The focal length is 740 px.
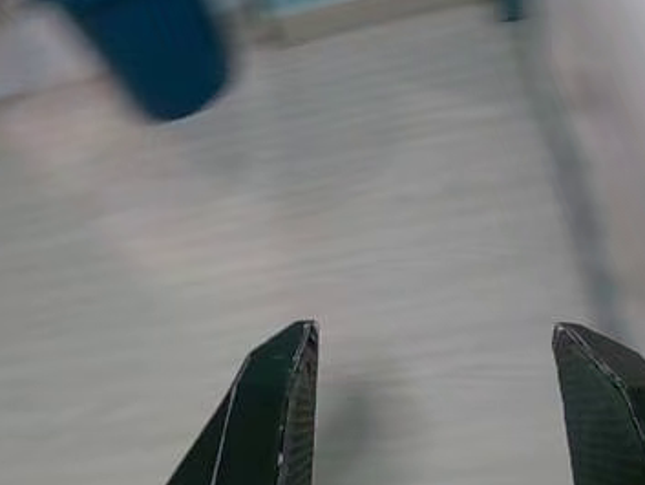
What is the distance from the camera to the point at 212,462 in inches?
3.06

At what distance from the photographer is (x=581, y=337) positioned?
0.324 feet

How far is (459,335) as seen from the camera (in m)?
0.856

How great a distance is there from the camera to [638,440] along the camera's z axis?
0.077 m

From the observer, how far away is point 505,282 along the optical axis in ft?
2.883

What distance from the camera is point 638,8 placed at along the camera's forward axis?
1.647 ft

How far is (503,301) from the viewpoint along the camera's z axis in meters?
0.865

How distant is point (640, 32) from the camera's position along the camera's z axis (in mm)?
490

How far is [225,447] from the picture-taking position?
79 mm
